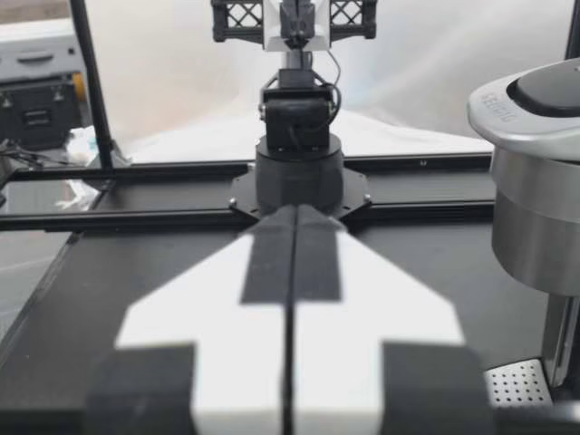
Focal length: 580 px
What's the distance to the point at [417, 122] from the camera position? About 1005 millimeters
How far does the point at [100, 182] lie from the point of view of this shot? About 929 millimeters
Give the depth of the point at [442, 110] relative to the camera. About 978 millimeters
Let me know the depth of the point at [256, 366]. About 65 millimeters
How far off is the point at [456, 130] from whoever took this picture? About 989 millimeters
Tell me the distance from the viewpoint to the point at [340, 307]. About 76 millimeters
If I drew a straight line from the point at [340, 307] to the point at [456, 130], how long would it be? About 972 millimeters
